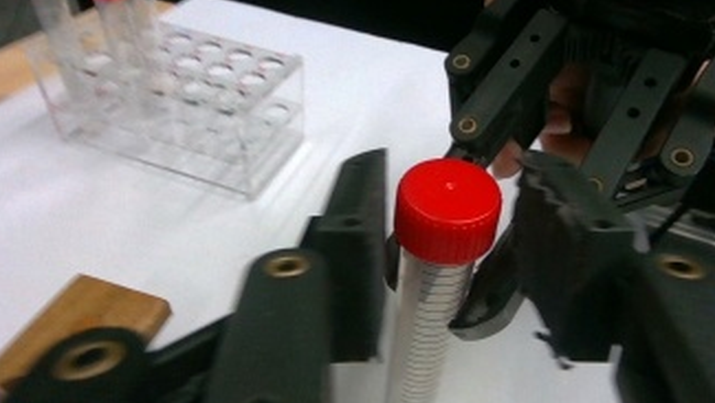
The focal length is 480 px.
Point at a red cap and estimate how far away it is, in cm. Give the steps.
Location: (449, 201)
Endpoints: (397, 211), (500, 211)
Apparent size = 500 − 397 = 103 px
True size ≈ 2.0 cm
Distance from the camera = focal length × true size ÷ apparent size = 480 × 2.0 ÷ 103 = 9.3 cm
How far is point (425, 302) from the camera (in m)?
0.113
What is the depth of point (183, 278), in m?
0.270
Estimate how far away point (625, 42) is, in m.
0.138
